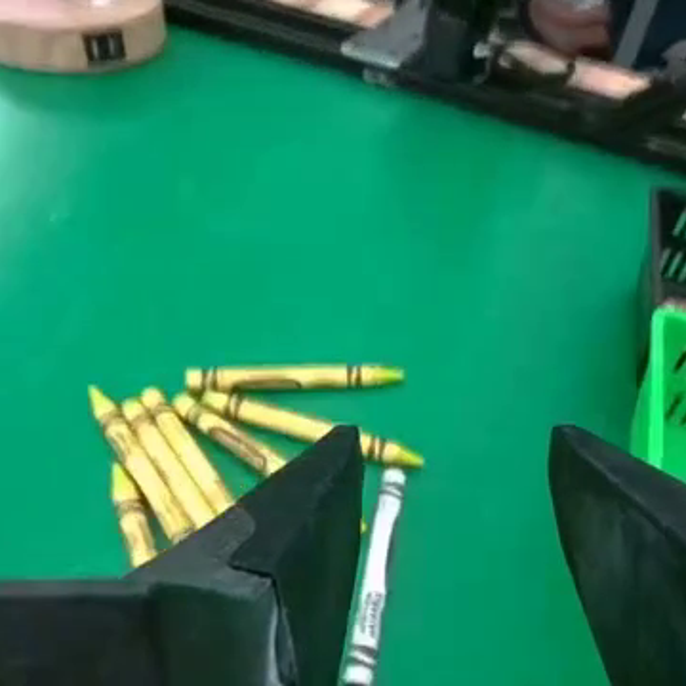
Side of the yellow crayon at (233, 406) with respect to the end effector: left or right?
Left, I think.
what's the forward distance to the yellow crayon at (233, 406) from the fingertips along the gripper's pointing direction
13.6 cm in the pointing direction.
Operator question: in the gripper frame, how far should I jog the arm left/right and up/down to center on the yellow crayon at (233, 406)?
Go 7.9 cm to the left and 5.4 cm down.
